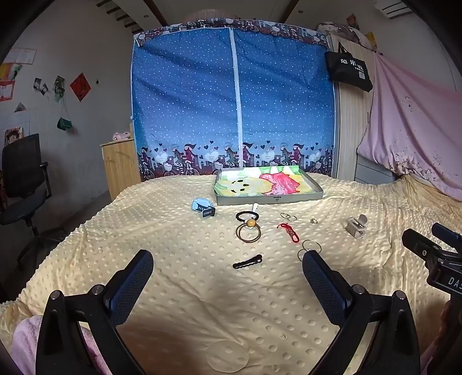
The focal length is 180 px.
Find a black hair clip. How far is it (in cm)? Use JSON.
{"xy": [248, 262], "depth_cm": 31.3}
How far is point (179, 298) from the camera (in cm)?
23.3
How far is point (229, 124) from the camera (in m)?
1.096
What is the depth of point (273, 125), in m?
1.089
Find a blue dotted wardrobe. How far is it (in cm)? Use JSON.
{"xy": [231, 101], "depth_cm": 104.4}
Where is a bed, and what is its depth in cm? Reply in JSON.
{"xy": [179, 288], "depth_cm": 25.0}
